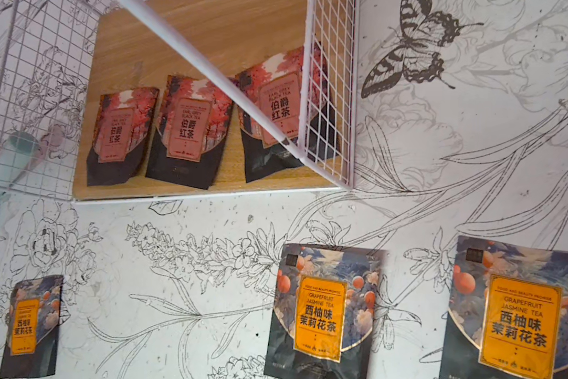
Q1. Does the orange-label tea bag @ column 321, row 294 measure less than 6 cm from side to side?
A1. yes

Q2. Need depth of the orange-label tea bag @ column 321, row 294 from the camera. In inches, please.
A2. 9.9 in

